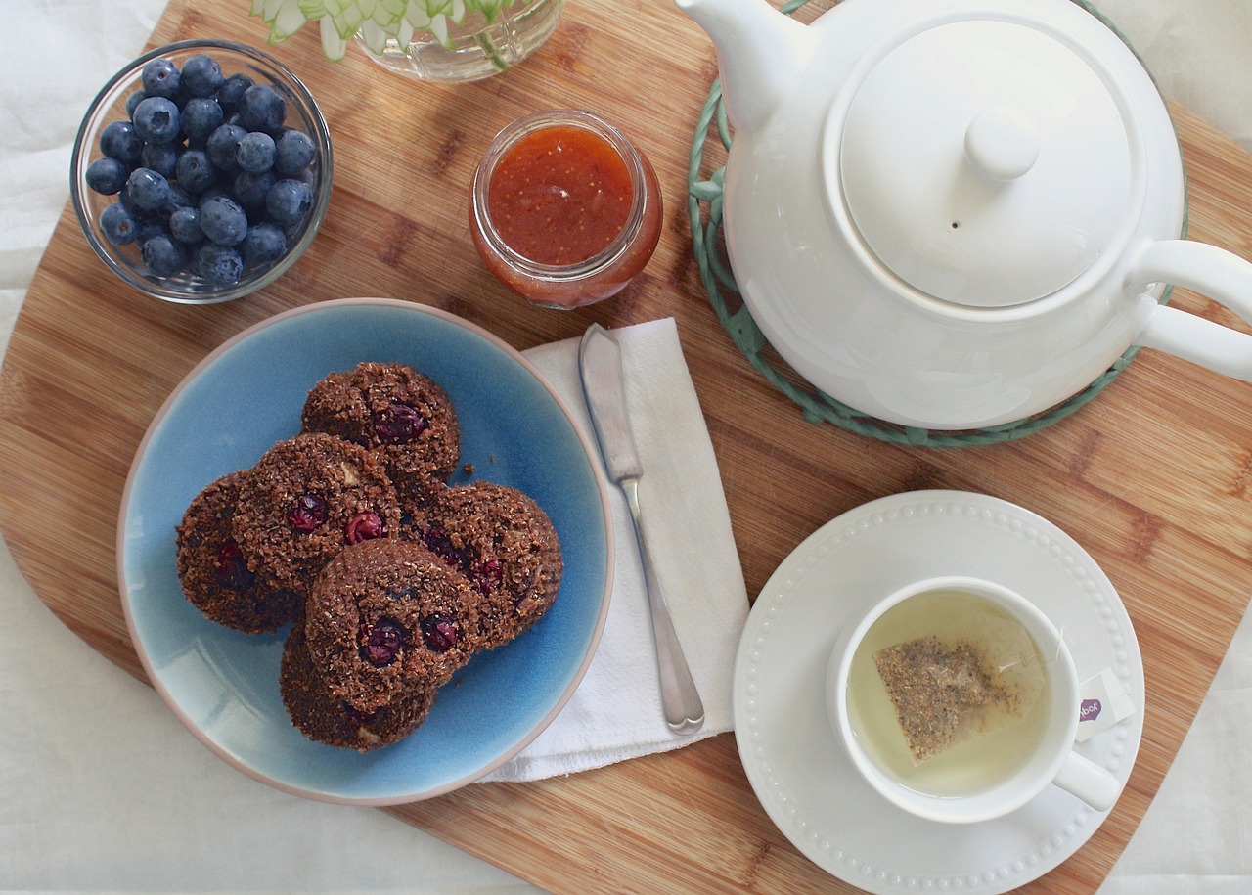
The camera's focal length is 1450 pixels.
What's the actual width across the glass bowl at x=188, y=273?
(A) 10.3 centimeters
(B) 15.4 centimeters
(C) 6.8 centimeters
(A) 10.3 centimeters

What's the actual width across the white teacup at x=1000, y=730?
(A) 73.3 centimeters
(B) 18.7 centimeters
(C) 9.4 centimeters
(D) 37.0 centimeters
(C) 9.4 centimeters

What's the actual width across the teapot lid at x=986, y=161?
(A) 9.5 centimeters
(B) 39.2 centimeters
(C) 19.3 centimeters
(A) 9.5 centimeters

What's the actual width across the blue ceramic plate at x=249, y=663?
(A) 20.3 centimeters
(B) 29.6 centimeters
(A) 20.3 centimeters

